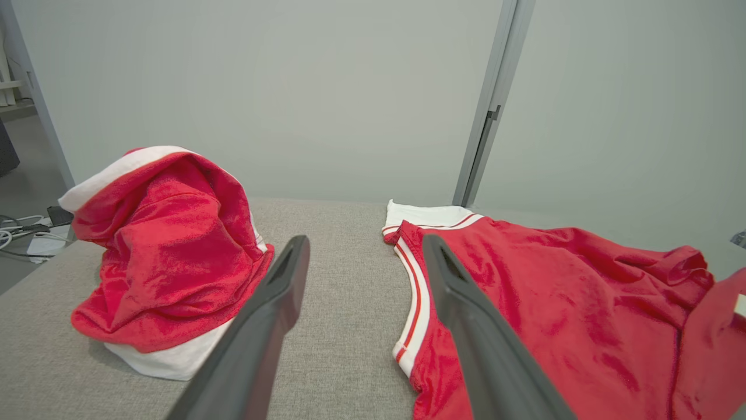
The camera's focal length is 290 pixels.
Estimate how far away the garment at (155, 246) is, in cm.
19.2
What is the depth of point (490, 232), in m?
0.358
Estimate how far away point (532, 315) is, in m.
0.234
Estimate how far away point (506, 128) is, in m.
0.697
